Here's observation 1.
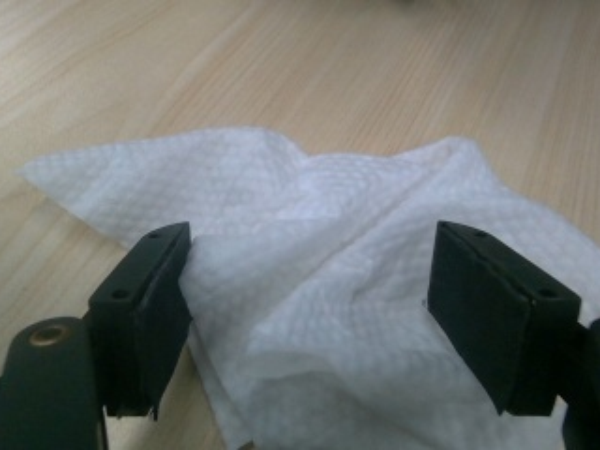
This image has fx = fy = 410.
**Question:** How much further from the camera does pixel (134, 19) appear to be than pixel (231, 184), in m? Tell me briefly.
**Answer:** 0.050 meters behind.

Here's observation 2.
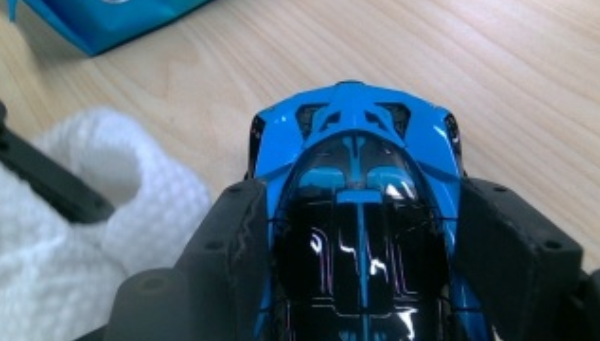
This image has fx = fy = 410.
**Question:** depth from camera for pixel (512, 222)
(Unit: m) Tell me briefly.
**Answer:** Roughly 0.069 meters.

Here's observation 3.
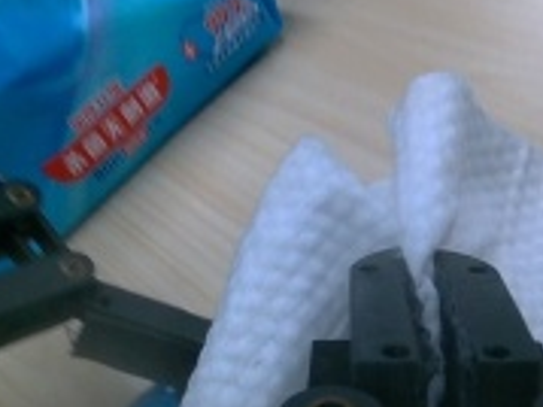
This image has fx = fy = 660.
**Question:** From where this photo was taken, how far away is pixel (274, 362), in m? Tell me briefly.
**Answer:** Roughly 0.097 meters.

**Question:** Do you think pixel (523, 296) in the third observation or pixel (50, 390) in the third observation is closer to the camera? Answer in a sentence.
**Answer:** Pixel (523, 296) in the third observation is nearer the lens.

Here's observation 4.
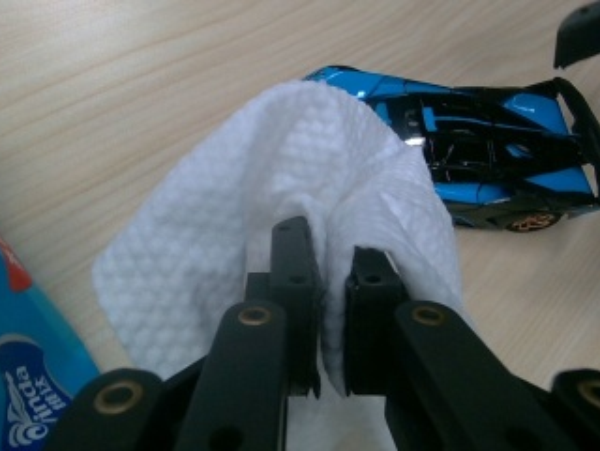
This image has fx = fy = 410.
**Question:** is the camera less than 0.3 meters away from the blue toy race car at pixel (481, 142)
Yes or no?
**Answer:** yes

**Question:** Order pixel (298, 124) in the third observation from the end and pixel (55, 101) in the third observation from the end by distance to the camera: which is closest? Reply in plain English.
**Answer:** Going with pixel (298, 124) in the third observation from the end.

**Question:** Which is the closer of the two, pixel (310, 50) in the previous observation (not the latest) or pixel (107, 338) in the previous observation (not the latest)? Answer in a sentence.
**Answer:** Pixel (107, 338) in the previous observation (not the latest) is the nearer one.

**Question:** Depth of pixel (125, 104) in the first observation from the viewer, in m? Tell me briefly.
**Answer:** 0.133 meters from the camera.

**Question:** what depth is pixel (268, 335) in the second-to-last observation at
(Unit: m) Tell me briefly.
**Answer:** Approximately 0.099 meters.

